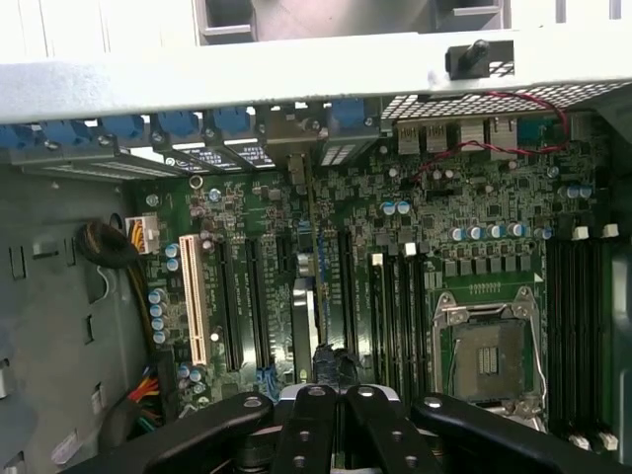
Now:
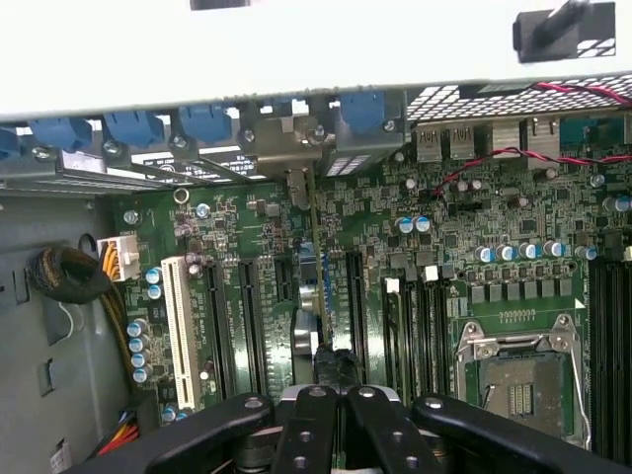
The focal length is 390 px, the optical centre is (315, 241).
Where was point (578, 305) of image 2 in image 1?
[537, 279]
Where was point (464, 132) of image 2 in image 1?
[438, 129]
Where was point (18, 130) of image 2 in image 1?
[87, 123]
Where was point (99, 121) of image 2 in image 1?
[148, 116]
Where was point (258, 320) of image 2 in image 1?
[261, 290]
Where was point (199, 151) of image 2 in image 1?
[224, 141]
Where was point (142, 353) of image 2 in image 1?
[161, 317]
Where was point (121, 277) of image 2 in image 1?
[146, 251]
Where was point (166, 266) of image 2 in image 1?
[183, 241]
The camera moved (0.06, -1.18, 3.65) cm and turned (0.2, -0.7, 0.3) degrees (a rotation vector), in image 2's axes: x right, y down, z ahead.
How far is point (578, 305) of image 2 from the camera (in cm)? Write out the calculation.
Match in image 1: (537, 279)
Lens distortion: small
Corrected for the turn = (537, 279) rotated by (-0.2, 0.7, -0.3) degrees = (544, 279)
Shift in x = 544 − 578 = -34 px
Pixels from centre = 544 − 315 = 229 px
Depth = (focal length × move right − pixels from centre × move ahead) / shift = (390 × 0.06 − 229 × 3.65) / (-34) = (23.4 − 835.85) / (-34) = -812.45 / (-34) = 23.9 cm
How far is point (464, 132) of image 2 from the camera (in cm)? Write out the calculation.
Match in image 1: (438, 129)
Lens distortion: small
Corrected for the turn = (438, 129) rotated by (-0.2, 0.7, -0.3) degrees = (443, 129)
Shift in x = 443 − 464 = -21 px
Pixels from centre = 443 − 315 = 128 px
Depth = (focal length × move right − pixels from centre × move ahead) / shift = (390 × 0.06 − 128 × 3.65) / (-21) = (23.4 − 467.2) / (-21) = -443.8 / (-21) = 21.1 cm
